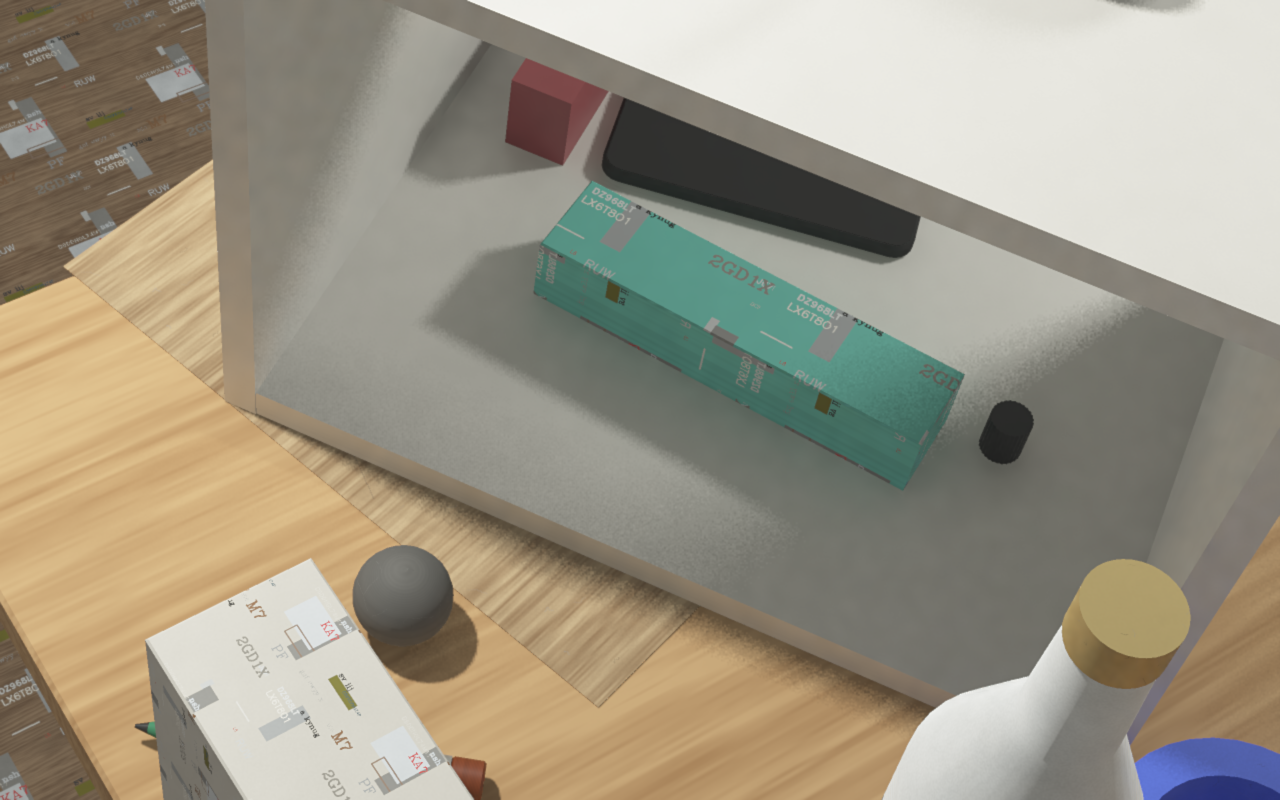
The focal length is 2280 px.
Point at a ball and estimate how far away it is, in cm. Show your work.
Pixel: (402, 595)
Edge pixels: (367, 560), (438, 630)
Size in the image = √((438 - 367)² + (630 - 560)²) = 100 px
Actual size ≈ 3.9 cm
Distance = focal length · actual size / size in the image = 2280 · 3.9 / 100 = 88.9 cm
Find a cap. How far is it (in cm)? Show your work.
Pixel: (1006, 432)
Edge pixels: (994, 461), (1019, 402)
Size in the image = √((1019 - 994)² + (461 - 402)²) = 64 px
Actual size ≈ 2.7 cm
Distance = focal length · actual size / size in the image = 2280 · 2.7 / 64 = 96.2 cm
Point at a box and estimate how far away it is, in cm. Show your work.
Pixel: (746, 334)
Edge pixels: (553, 229), (937, 434)
Size in the image = √((937 - 553)² + (434 - 229)²) = 435 px
Actual size ≈ 18.5 cm
Distance = focal length · actual size / size in the image = 2280 · 18.5 / 435 = 97.0 cm
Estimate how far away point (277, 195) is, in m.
0.878
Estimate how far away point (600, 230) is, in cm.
97.8
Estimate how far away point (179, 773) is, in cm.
72.8
